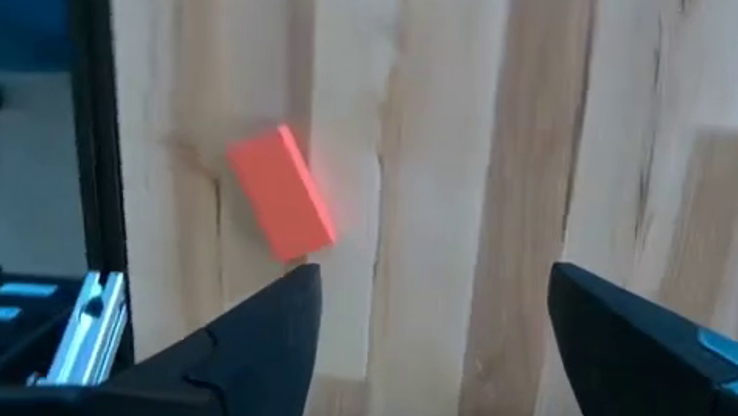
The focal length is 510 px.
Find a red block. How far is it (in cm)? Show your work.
Location: (282, 195)
Endpoints: (255, 135), (309, 253)
Size in the image = √((309 − 255)² + (253 − 135)²) = 130 px
Actual size ≈ 6.1 cm
Distance = focal length × actual size ÷ size in the image = 510 × 6.1 ÷ 130 = 23.9 cm
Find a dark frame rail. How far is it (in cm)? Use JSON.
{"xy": [94, 150], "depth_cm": 24.8}
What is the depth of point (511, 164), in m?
0.252
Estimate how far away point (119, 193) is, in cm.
25.5
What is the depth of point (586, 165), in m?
0.253
